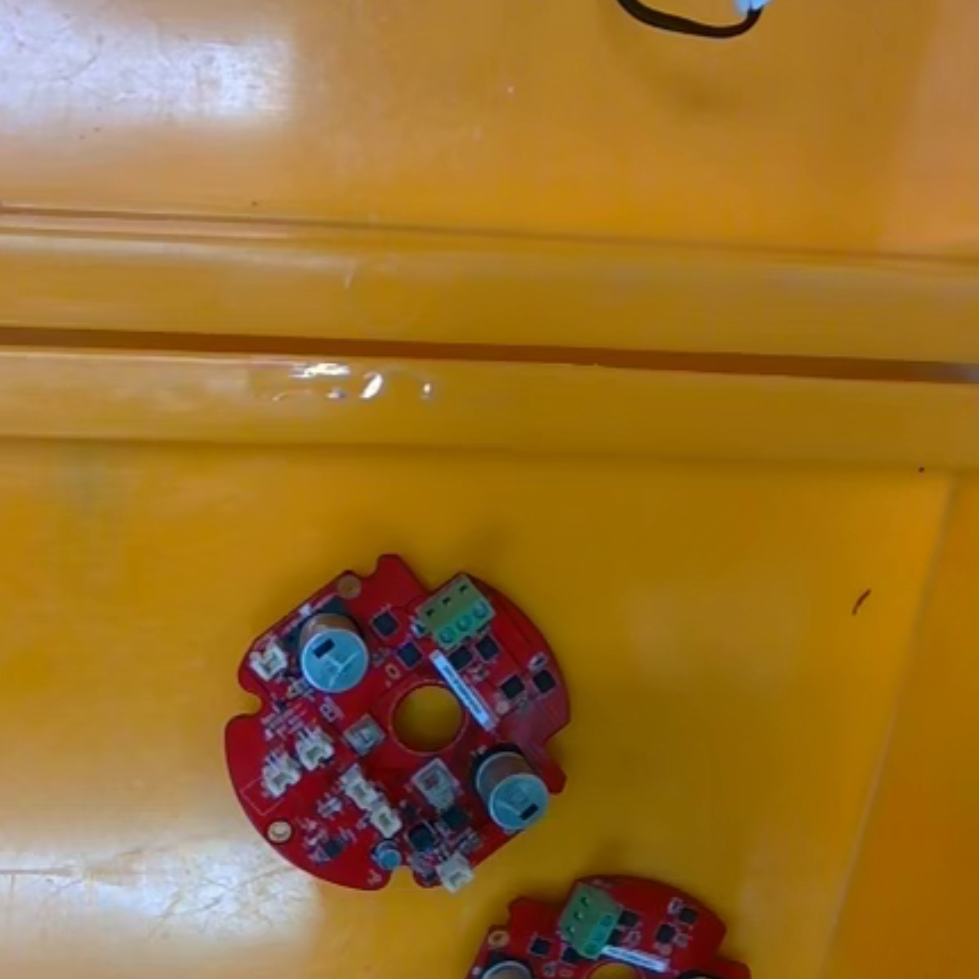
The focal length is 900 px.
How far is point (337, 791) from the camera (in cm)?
23.7
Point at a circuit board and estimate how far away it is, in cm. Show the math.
Location: (341, 787)
Endpoints: (272, 841), (521, 615)
Apparent span = √((521 − 272)² + (841 − 615)²) = 336 px
True span ≈ 9.0 cm
Depth = focal length × true span / apparent span = 900 × 9.0 / 336 = 24.1 cm
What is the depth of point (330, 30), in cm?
18.7
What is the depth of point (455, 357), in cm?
15.1
